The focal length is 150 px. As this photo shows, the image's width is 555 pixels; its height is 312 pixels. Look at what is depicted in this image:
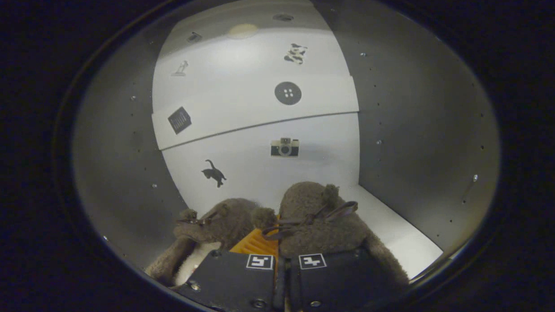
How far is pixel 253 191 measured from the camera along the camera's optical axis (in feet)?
0.731

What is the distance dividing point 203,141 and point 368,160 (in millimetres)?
259

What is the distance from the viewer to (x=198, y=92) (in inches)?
6.81

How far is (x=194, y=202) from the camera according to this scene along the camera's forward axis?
0.727 ft

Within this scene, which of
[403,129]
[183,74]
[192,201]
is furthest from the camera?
[192,201]

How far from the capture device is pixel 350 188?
9.68 inches

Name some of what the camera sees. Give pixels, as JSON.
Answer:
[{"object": "shoe cabinet", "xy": [419, 129]}]

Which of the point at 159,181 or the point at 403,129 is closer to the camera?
the point at 403,129

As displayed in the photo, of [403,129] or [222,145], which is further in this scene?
[222,145]

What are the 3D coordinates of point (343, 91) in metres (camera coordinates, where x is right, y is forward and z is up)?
(0.101, 0.194, 0.119)

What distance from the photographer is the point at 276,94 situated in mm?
188

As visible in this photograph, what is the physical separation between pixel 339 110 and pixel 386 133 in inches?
3.18

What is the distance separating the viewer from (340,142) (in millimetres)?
217

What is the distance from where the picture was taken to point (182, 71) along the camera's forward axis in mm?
159

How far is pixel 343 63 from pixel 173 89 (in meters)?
0.282

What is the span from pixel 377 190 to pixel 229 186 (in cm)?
24.0

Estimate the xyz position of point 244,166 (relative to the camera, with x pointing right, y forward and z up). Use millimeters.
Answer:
(-48, 209, -17)

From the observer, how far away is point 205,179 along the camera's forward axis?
209 millimetres
